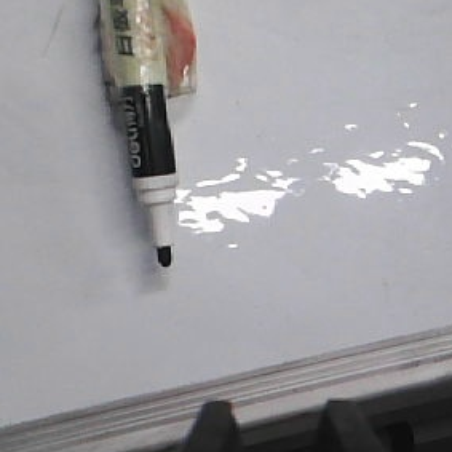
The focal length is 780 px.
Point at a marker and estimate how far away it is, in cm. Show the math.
Position in the image: (131, 29)
Opposite edges: (108, 76), (167, 70)
Size in the image = √((167 - 108)² + (76 - 70)²) = 59 px
True size ≈ 1.9 cm
Distance = focal length · true size / size in the image = 780 · 1.9 / 59 = 25.1 cm
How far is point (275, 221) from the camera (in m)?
0.276
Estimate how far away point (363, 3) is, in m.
0.276
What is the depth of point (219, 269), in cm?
27.3
